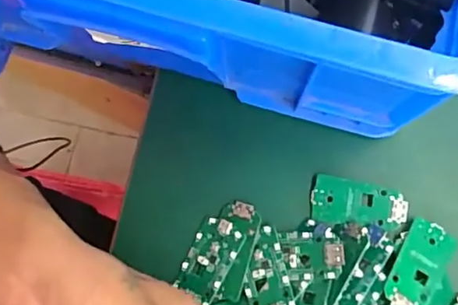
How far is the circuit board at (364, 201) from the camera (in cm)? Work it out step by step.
Opposite edges: (309, 196), (407, 215)
True span ≈ 7.0 cm
Span in the image = √((407 - 309)² + (215 - 196)²) = 100 px
Focal length ≈ 530 px
Distance = focal length · true span / span in the image = 530 · 7.0 / 100 = 37.1 cm
